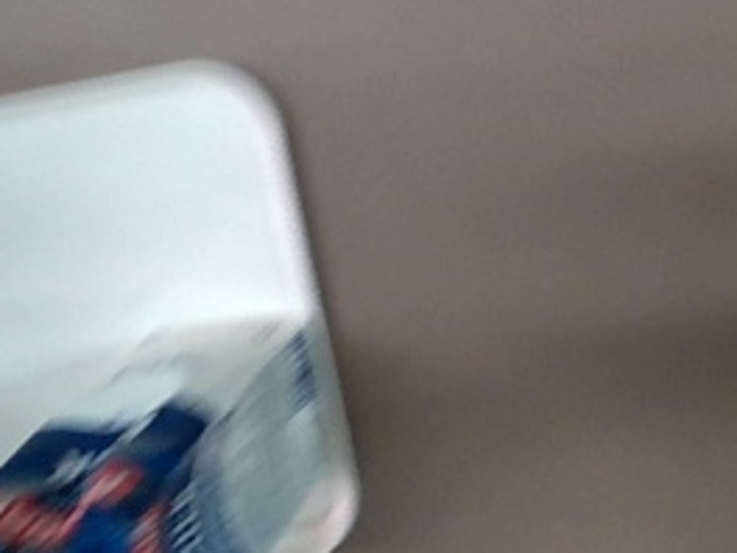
Q: Depth estimate for point (87, 12), please. Report lengths in mm. Format: JSON
A: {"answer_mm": 448}
Q: Depth estimate for point (143, 467), please. Report lengths in mm. Format: JSON
A: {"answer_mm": 327}
Q: Depth estimate for point (584, 442), please. Report lengths in mm. Format: JSON
A: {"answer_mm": 461}
Q: Depth estimate for point (219, 478), please. Report lengths in mm. Format: JSON
A: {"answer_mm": 356}
Q: Depth estimate for point (529, 467), please. Report lengths in mm. Format: JSON
A: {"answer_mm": 468}
Q: Depth estimate for point (266, 208), please. Report lengths in mm. Format: JSON
A: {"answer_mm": 452}
